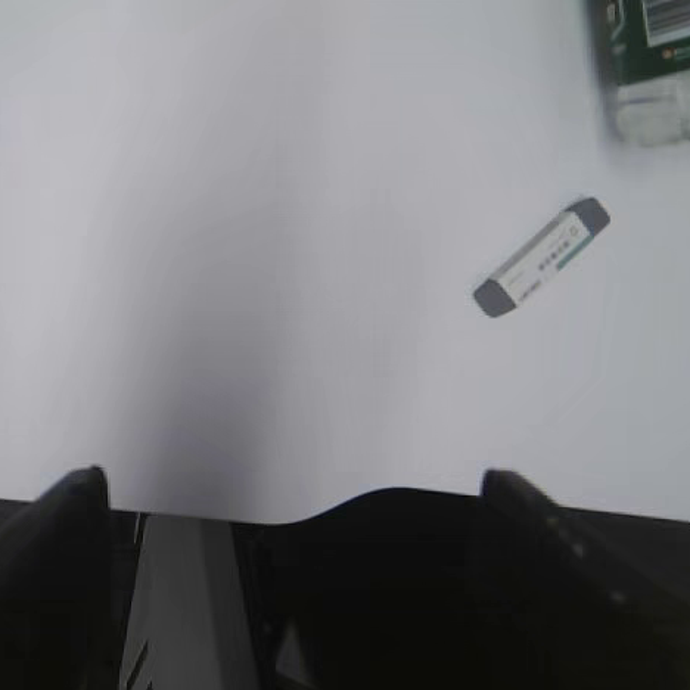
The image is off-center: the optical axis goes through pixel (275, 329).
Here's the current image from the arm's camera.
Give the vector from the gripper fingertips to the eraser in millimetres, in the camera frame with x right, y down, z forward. (124, -76, 196)
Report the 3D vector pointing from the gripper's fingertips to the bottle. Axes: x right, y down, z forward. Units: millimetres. (146, -138, 151)
